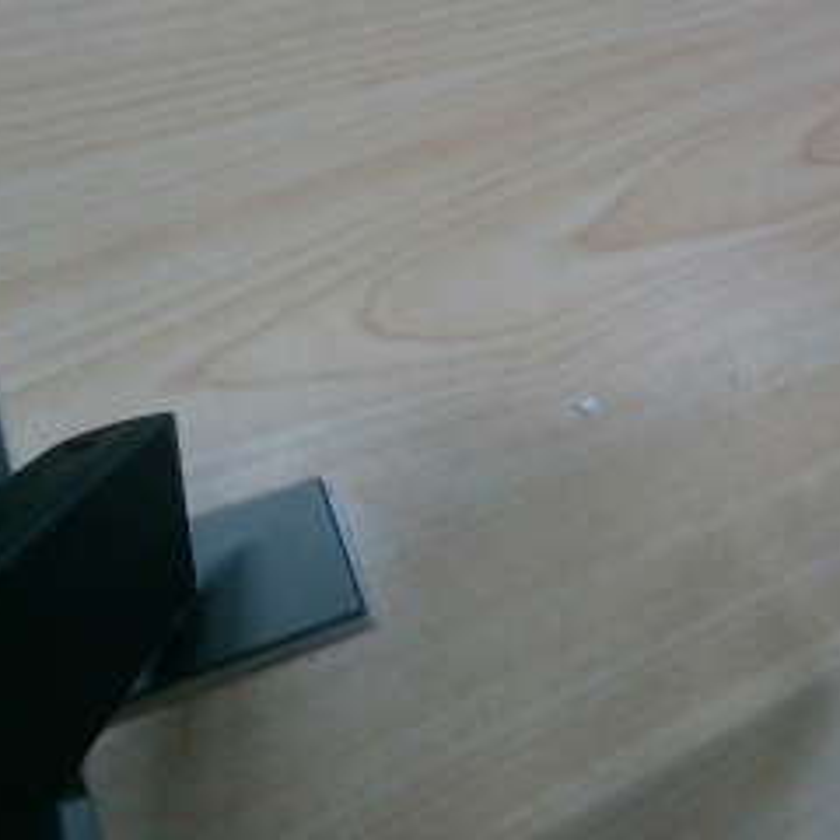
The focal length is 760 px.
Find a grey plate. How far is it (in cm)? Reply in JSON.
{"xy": [278, 582], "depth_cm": 10.4}
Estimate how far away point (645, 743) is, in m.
0.100
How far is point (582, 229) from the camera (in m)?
0.143
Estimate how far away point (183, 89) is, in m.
0.155
